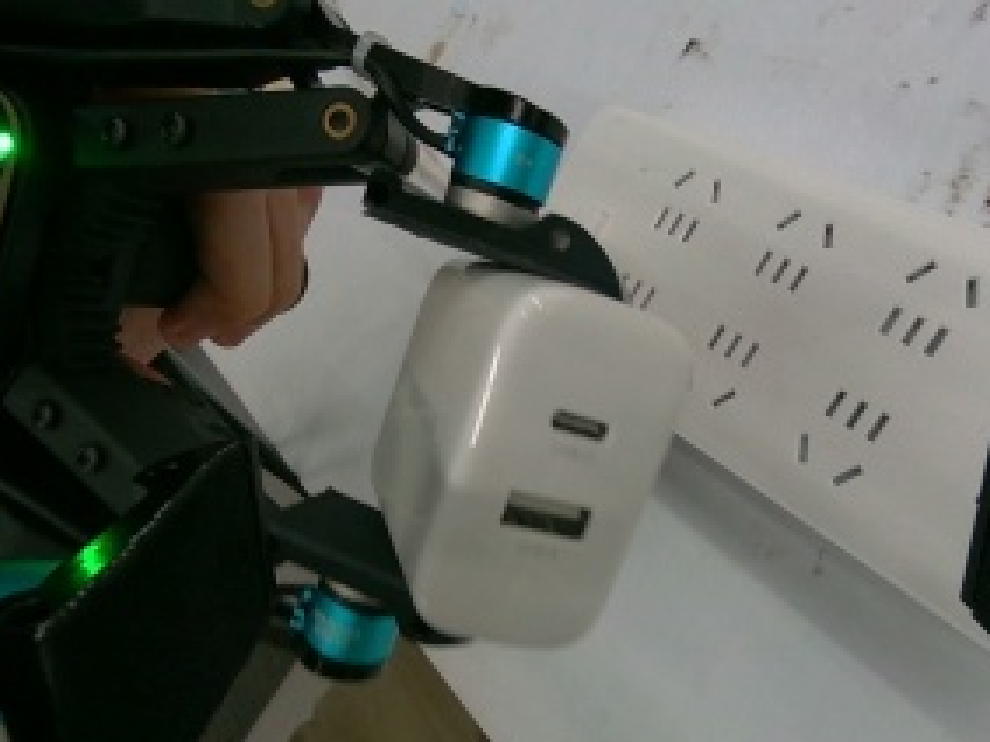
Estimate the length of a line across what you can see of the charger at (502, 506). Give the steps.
Actual size ≈ 3.8 cm
Edge pixels: (459, 636), (575, 287)
Size in the image = √((575 − 459)² + (636 − 287)²) = 368 px
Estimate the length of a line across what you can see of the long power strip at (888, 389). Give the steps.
Actual size ≈ 8.7 cm
Edge pixels: (838, 542), (946, 217)
Size in the image = √((946 − 838)² + (542 − 217)²) = 342 px
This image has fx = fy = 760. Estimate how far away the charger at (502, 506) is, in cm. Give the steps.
Distance from the camera = focal length × actual size ÷ size in the image = 760 × 3.8 ÷ 368 = 7.8 cm
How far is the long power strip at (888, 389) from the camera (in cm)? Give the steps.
Distance from the camera = focal length × actual size ÷ size in the image = 760 × 8.7 ÷ 342 = 19.3 cm
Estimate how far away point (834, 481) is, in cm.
19.4
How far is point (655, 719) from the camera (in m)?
0.237
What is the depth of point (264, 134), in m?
0.091
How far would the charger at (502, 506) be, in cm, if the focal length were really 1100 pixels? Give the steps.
Distance from the camera = focal length × actual size ÷ size in the image = 1100 × 3.8 ÷ 368 = 11.4 cm
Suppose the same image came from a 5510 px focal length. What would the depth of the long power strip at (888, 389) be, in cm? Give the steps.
Distance from the camera = focal length × actual size ÷ size in the image = 5510 × 8.7 ÷ 342 = 140.2 cm
